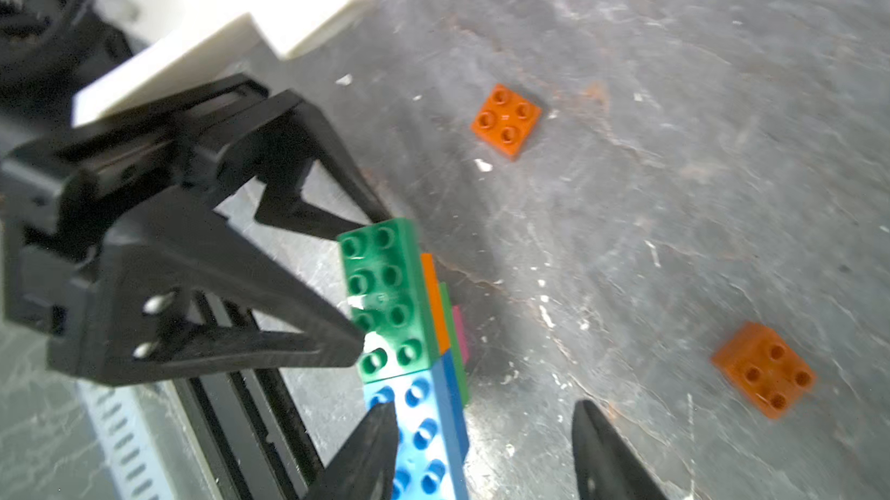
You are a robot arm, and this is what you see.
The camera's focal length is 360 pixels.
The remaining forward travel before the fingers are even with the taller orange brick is 7.2cm.
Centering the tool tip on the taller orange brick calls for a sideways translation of 14.4cm right.
